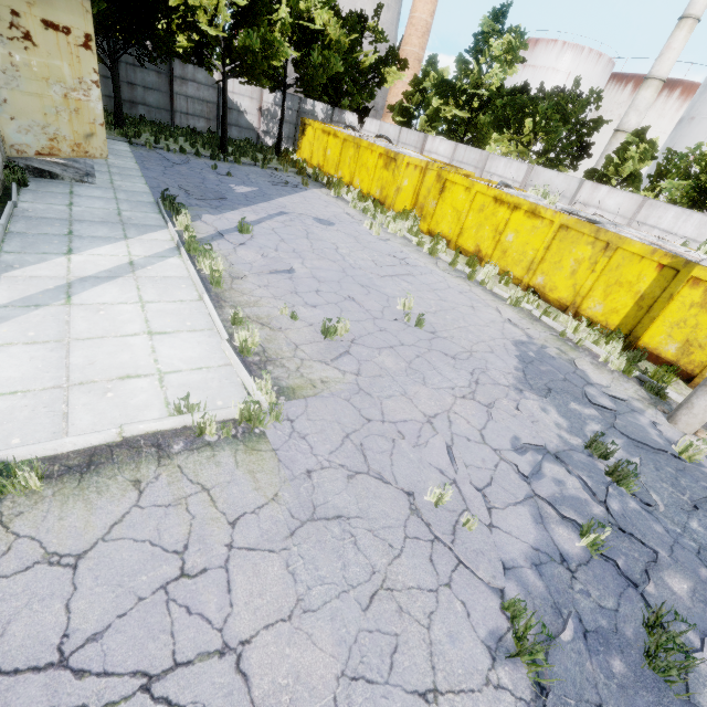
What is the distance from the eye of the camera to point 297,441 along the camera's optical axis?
14.7ft

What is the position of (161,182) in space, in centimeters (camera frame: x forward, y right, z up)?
(1236, -670, 597)

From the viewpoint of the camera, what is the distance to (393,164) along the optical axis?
55.7 ft

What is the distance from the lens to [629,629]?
357 centimetres

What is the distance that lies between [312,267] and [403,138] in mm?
22005

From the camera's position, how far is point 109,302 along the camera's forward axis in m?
5.92

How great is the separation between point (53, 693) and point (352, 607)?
2113 millimetres

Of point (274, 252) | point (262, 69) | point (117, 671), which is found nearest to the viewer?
point (117, 671)

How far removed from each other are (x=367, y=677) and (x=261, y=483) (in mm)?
1935

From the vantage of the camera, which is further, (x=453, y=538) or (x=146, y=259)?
(x=146, y=259)

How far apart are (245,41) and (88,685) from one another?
23.3 metres

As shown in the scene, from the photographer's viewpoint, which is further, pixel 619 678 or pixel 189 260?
pixel 189 260

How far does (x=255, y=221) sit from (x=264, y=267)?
3.76 meters

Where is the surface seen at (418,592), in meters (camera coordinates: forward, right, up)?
(3.36, 0.61, -2.27)

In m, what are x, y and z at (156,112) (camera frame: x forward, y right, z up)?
(22.80, -12.72, 15.57)

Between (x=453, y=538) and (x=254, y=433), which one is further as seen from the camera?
(x=254, y=433)

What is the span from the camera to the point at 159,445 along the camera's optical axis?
3.96 meters

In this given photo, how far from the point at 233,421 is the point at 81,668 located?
247cm

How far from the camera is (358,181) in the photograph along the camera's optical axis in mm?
19438

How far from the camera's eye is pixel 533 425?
590 centimetres

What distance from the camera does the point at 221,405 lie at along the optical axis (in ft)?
15.3

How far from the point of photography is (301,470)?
4.15m

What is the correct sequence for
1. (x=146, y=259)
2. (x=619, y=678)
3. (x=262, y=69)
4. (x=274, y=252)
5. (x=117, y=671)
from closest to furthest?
(x=117, y=671) < (x=619, y=678) < (x=146, y=259) < (x=274, y=252) < (x=262, y=69)
